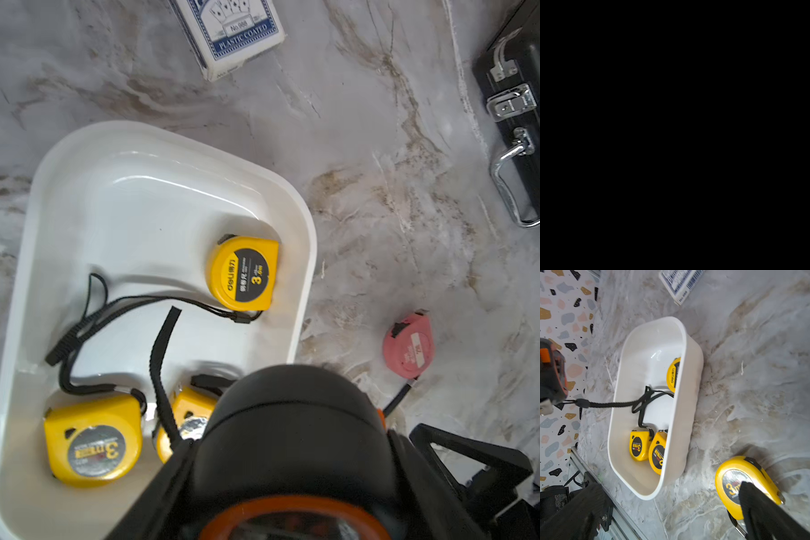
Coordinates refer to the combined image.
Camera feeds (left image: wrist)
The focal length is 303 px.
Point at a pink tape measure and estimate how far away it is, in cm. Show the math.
Position in the image: (408, 345)
Edge pixels: (403, 318), (412, 378)
Span in the image = √((412 − 403)² + (378 − 318)²) = 61 px
True span ≈ 6.3 cm
Distance from the camera = focal length × true span / span in the image = 303 × 6.3 / 61 = 31.3 cm
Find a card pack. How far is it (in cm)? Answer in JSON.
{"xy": [238, 32], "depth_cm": 21.7}
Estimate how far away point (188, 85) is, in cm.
22.6
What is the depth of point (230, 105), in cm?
24.0
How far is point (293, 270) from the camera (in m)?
0.23
